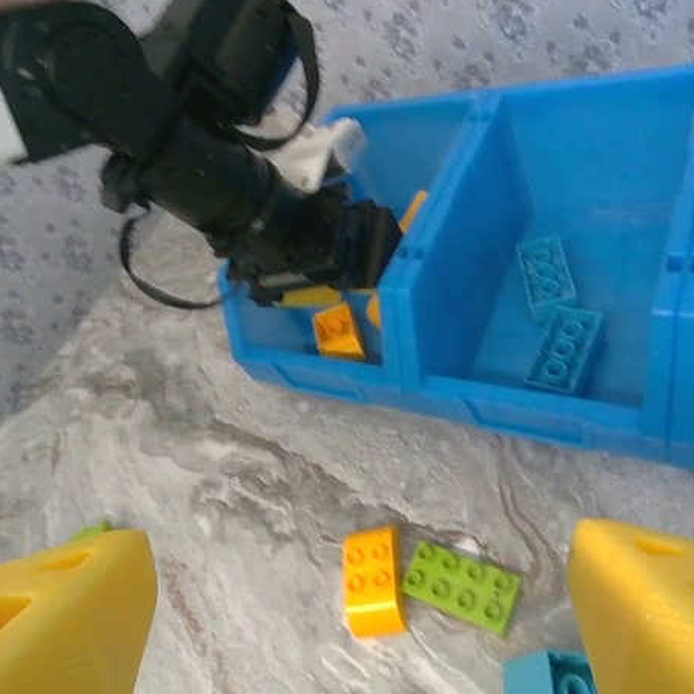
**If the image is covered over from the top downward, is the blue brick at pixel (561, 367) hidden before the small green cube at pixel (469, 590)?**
yes

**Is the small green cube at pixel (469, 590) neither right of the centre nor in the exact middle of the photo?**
no

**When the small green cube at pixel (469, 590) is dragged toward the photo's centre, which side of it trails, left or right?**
right

